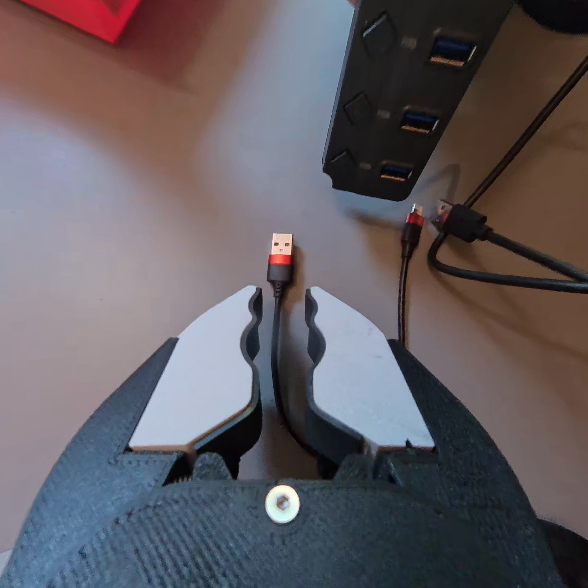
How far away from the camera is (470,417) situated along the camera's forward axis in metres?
0.07

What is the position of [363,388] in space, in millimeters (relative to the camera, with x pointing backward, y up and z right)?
(-76, -26, 19)

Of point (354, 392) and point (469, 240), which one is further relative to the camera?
point (469, 240)

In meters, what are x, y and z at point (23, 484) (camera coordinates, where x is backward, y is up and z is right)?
(-0.132, -0.096, -0.137)

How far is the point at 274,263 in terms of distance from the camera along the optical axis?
0.16 metres

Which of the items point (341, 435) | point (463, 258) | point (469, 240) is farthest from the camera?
point (463, 258)

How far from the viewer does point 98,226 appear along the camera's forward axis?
0.517 ft

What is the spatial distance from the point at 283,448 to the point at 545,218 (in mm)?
217

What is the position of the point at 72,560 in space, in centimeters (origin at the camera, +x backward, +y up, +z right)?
(-3.9, -4.1, -3.4)

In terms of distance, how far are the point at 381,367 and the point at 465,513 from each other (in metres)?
0.04

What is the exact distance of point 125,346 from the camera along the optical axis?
5.87 inches

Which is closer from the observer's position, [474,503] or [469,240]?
[474,503]

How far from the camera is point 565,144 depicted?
0.20m

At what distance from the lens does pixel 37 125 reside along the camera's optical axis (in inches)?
6.41

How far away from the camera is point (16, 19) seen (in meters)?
0.17

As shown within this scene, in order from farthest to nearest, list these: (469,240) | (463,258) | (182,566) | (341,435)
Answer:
(463,258) > (469,240) > (341,435) > (182,566)

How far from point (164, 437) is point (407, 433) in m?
0.06

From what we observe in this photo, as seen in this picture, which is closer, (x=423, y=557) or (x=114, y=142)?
(x=423, y=557)

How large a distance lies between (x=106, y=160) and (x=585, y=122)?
0.31m

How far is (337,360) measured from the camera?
85 millimetres

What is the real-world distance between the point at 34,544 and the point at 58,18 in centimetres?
26.2

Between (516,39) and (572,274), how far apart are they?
0.610 feet

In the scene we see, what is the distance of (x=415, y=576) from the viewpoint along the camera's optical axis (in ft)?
0.13
